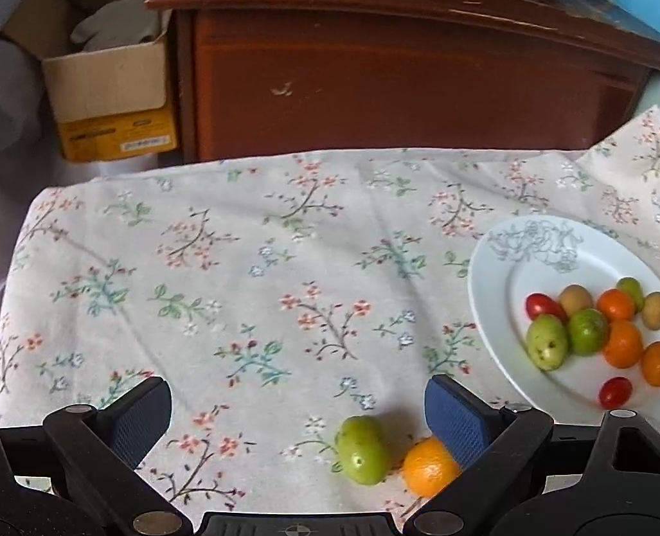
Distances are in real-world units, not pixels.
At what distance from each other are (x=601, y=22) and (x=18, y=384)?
0.495 metres

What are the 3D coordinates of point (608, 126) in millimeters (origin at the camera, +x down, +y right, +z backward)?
(-149, 298, -432)

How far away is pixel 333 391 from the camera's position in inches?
10.19

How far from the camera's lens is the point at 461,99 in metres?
0.376

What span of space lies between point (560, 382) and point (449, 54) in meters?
0.250

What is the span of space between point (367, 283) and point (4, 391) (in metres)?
0.234

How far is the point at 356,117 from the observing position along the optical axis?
368mm

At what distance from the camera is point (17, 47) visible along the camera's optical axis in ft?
1.168

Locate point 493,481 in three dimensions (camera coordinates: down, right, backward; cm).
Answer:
(3.6, 2.8, -7.3)

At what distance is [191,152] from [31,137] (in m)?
0.213

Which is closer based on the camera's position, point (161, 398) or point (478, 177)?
point (161, 398)

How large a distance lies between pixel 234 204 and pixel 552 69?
0.297 m

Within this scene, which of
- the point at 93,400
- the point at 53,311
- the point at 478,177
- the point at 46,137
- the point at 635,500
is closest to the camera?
the point at 635,500

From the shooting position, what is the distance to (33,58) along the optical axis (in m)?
0.373

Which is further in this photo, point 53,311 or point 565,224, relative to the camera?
point 565,224

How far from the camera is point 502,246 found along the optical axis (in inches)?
13.32

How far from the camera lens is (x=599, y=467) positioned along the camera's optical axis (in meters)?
0.071

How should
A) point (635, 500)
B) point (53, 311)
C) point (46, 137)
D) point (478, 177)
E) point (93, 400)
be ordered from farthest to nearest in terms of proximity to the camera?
point (46, 137) > point (478, 177) > point (53, 311) > point (93, 400) > point (635, 500)

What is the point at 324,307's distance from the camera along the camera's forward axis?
296 millimetres

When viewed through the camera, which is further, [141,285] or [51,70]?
[51,70]

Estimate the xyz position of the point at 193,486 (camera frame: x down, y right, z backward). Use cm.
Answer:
(10.7, -6.5, -21.0)

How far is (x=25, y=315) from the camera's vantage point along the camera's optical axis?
0.253m

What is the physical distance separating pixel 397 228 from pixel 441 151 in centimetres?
10.5
